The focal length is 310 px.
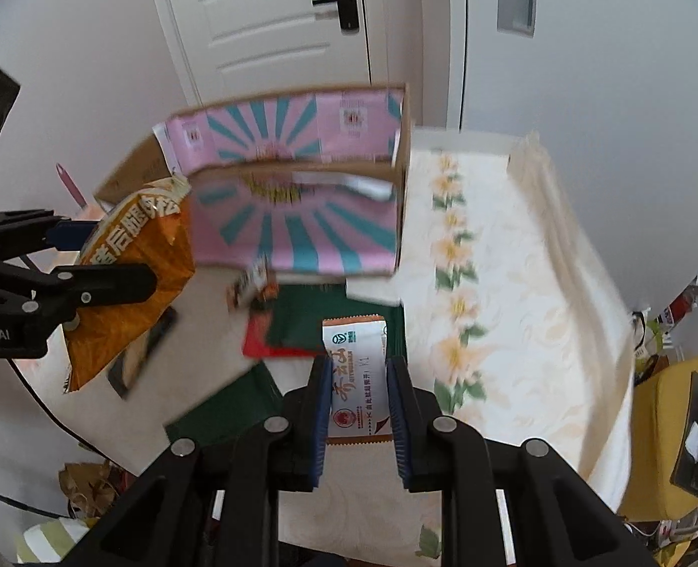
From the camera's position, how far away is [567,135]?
302 millimetres

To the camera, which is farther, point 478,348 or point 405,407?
point 478,348

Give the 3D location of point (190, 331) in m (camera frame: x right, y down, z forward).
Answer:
(-0.136, 0.041, 0.237)

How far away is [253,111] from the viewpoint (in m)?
0.308

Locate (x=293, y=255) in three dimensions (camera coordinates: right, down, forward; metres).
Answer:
(-0.046, -0.023, 0.250)

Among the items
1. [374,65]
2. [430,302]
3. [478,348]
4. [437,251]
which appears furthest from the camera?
[374,65]

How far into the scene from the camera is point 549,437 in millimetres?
152

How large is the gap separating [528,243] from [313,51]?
41.79 inches

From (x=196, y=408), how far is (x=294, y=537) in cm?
11.4

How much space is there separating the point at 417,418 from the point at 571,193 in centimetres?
47.9

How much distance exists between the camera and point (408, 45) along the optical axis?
2.654ft

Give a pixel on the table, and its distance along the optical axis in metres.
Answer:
(506, 297), 0.222 metres

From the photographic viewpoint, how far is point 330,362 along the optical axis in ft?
0.373

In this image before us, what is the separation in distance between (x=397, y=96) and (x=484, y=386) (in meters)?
0.277

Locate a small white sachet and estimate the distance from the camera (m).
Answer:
(356, 372), 0.115 m

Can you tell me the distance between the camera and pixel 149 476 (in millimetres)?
49

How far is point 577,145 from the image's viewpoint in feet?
1.012

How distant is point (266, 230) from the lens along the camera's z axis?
9.06 inches

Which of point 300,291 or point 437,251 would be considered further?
point 437,251
